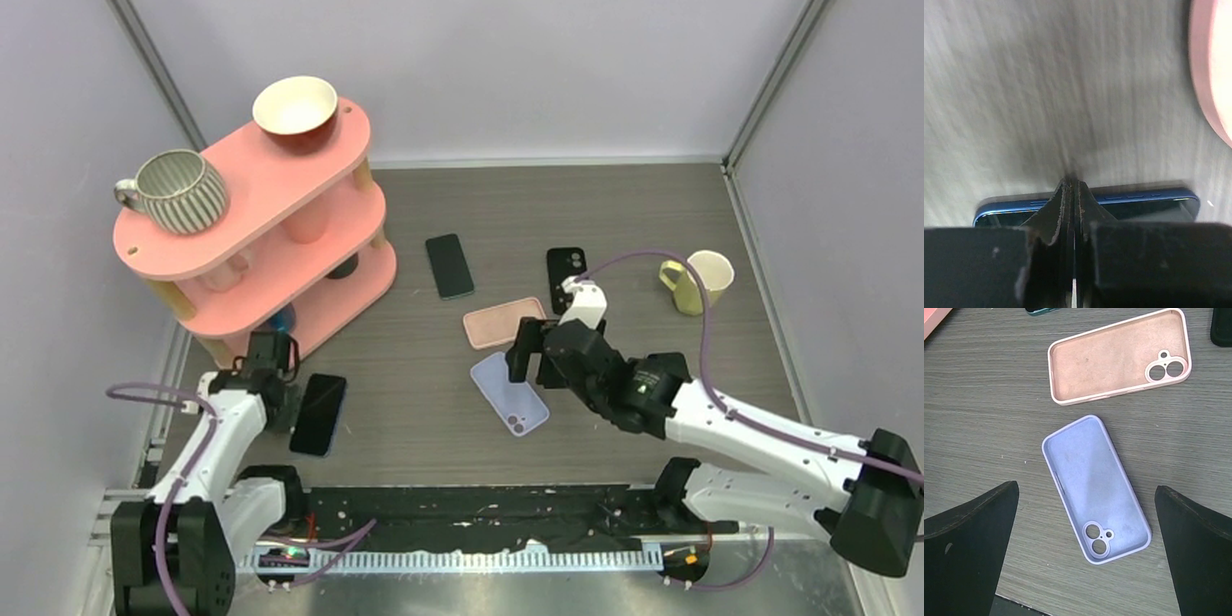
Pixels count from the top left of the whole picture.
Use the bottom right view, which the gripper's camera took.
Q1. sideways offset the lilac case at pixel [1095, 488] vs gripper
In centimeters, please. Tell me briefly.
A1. Estimate: 0.9 centimeters right.

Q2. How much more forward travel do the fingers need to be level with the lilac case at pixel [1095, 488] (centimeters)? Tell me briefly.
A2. 7.3 centimeters ahead.

